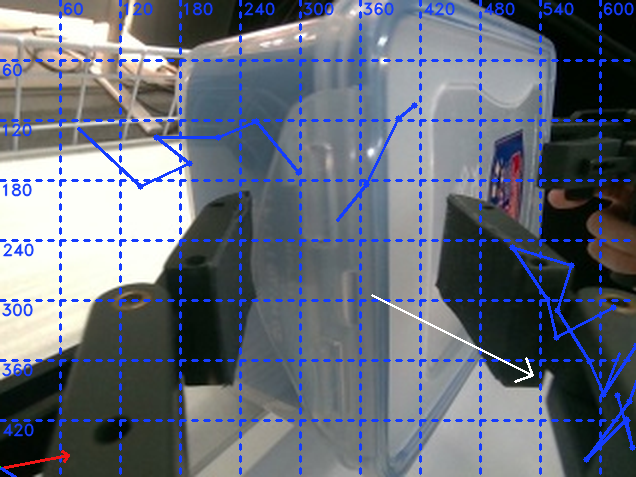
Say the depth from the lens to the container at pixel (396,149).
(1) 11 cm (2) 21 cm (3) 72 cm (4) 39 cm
(1)
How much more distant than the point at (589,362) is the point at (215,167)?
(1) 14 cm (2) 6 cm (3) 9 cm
(3)
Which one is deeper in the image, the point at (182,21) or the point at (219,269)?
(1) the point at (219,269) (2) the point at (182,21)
(2)
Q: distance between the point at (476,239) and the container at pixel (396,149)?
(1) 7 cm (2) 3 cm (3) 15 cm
(2)
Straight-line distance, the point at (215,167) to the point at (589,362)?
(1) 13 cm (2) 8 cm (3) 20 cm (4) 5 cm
(1)
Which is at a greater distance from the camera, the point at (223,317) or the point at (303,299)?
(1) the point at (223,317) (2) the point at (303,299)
(2)
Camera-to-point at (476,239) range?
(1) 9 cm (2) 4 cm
(1)
